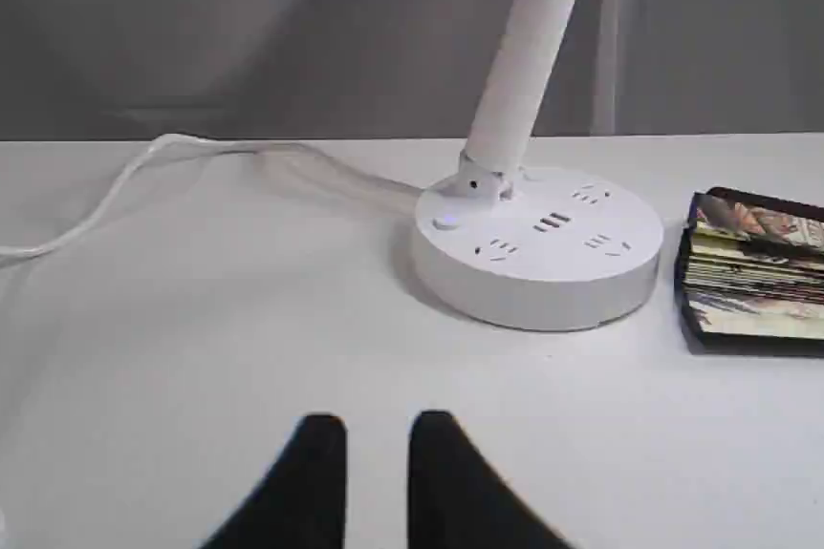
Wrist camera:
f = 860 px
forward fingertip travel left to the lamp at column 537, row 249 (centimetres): 33.4
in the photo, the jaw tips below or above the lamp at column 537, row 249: below
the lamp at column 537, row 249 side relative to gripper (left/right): right
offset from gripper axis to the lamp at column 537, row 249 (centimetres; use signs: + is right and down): 9.4, 8.0
